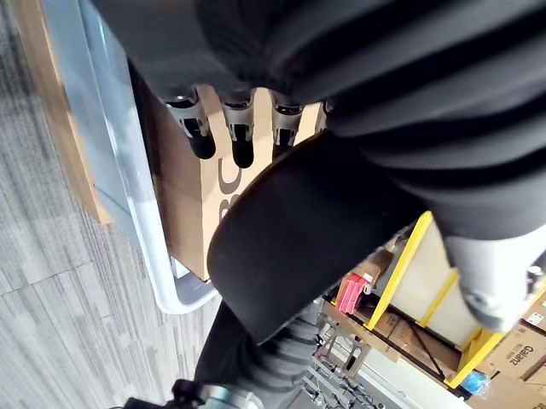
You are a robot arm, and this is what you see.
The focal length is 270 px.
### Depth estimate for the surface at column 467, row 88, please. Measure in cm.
about 4.6 cm

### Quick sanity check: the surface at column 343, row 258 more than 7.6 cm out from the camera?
yes

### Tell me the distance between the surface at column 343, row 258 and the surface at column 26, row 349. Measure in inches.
about 43.2 in

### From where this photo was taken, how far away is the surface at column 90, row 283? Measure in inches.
about 33.6 in

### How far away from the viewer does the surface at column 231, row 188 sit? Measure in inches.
about 11.8 in

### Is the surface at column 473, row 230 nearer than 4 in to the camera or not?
yes

